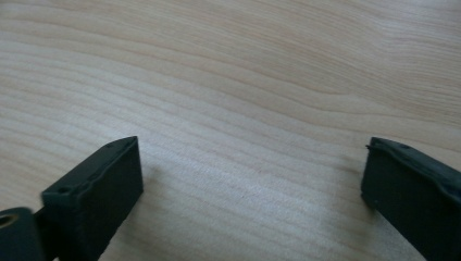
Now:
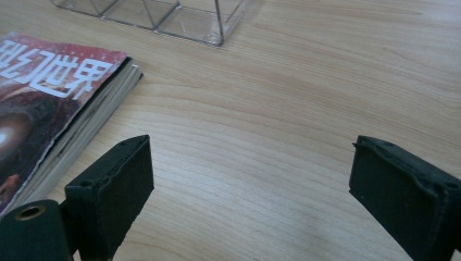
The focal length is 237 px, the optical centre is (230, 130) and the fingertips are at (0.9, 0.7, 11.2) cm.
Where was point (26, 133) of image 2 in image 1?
out of view
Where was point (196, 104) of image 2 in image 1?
[66, 31]
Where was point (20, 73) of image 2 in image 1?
out of view
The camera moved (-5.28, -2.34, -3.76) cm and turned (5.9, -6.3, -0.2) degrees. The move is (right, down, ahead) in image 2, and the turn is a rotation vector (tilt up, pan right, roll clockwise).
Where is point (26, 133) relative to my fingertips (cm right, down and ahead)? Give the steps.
Match in image 1: out of view, so can't triangulate
Depth by eye ≈ 17.7 cm
Right of the camera ≈ -15.4 cm
Down from the camera ≈ 0.2 cm
Offset = (right, down, depth) − fingertips = (-15.4, 0.2, 17.7) − (0.9, 0.7, 11.2) = (-16.3, -0.5, 6.5) cm
Would closing now pinch that exact spot? no
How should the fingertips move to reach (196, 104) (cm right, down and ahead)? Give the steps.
Match in image 1: (66, 31)
Lens distortion: small
Corrected for the turn = (66, 31) rotated by (-5.9, 6.3, 0.2) degrees = (107, 63)
Shift in x = 107 − 196 = -89 px
Pixels from centre = 107 − 230 = -123 px
Depth = (focal length × move right − pixels from centre × move ahead) / shift = (237 × (-5.28) − (-123) × (-3.76)) / (-89) = (-1251.36 − 462.48) / (-89) = -1713.84 / (-89) = 19.3 cm
Right of the camera = (x − centre x) × depth / focal length = (196 − 230) × 19.3 / 237 = -2.8 cm
Down from the camera = (y − centre y) × depth / focal length = (104 − 130) × 19.3 / 237 = -2.1 cm
Offset = (right, down, depth) − fingertips = (-2.8, -2.1, 19.3) − (0.9, 0.7, 11.2) = (-3.7, -2.8, 8.1) cm
Would closing now pinch that exact spot? no
